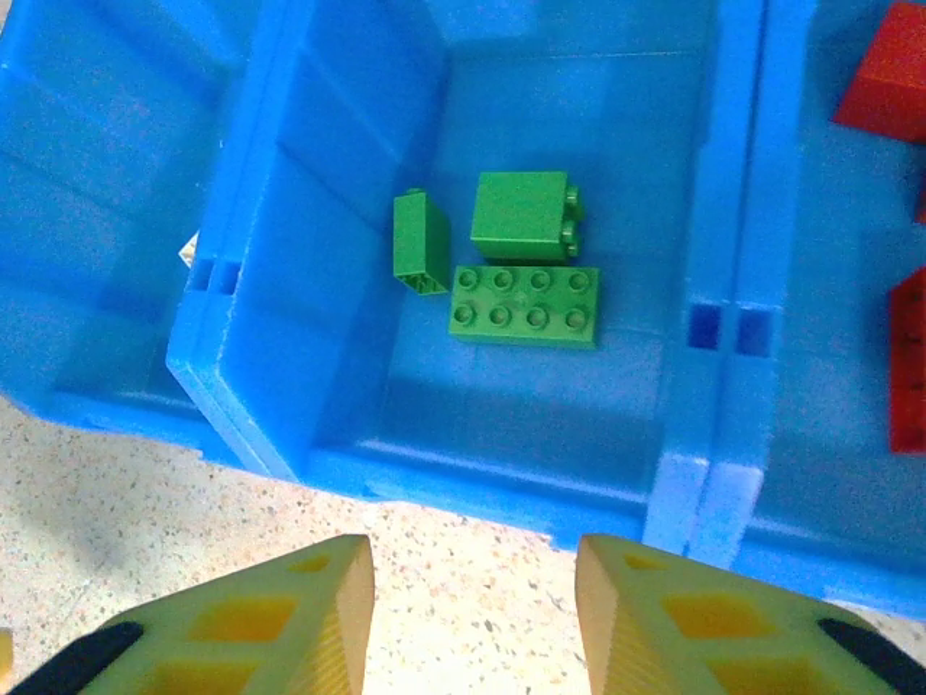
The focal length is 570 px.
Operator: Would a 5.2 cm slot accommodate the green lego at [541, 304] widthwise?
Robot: yes
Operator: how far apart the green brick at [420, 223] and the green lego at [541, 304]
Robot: Just about 6.5 cm.
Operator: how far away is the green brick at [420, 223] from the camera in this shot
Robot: It's roughly 25.1 cm from the lens.
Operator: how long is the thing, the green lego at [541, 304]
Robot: Approximately 6.3 cm.
